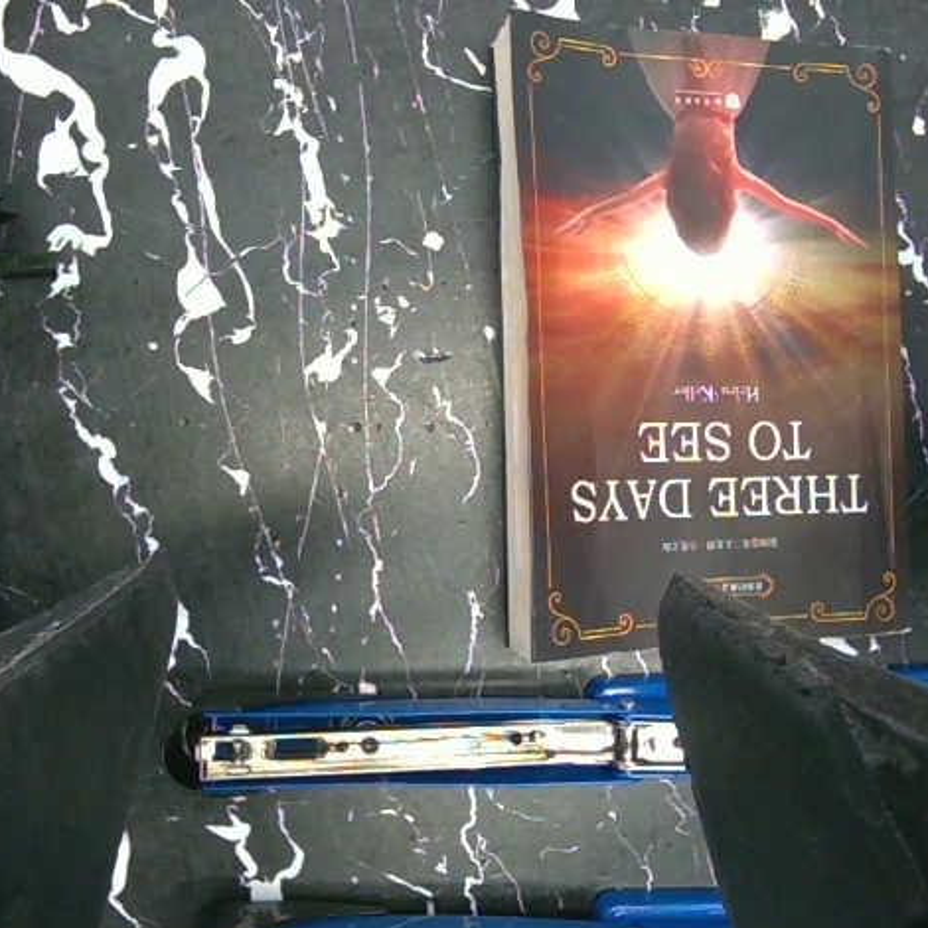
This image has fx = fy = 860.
Measured against the claw, the dark book lies right.
